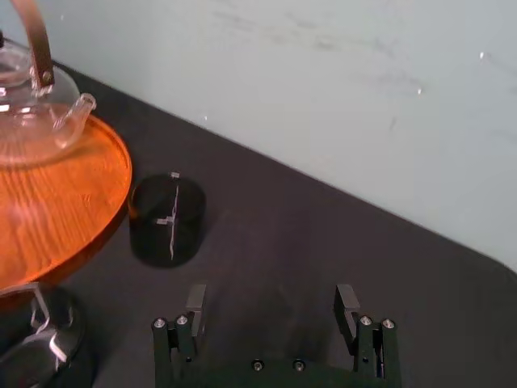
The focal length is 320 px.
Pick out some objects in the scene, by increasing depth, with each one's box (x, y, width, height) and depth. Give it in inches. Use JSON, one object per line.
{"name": "round orange wooden tray", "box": [0, 116, 132, 174], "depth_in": 11.7}
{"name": "clear glass teapot", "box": [0, 0, 95, 166], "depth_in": 12.4}
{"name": "black cup", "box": [128, 173, 78, 95], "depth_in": 12.6}

